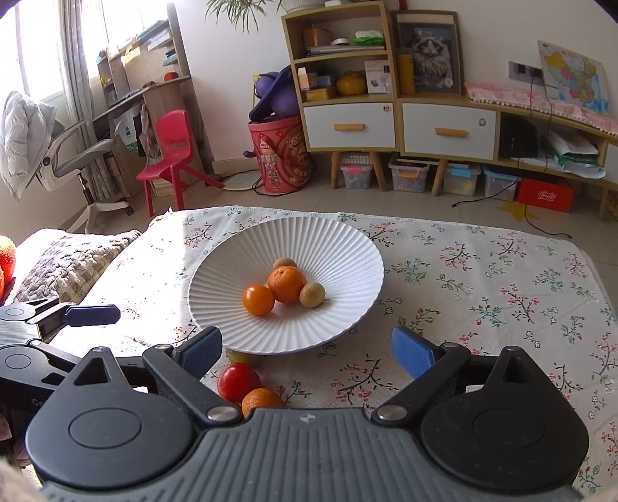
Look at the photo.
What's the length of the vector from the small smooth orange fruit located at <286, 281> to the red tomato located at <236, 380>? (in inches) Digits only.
5

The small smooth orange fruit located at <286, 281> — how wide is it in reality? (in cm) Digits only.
4

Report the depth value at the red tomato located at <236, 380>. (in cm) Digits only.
22

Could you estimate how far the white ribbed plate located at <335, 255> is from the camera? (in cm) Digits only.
34

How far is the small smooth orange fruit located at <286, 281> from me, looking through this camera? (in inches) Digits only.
12

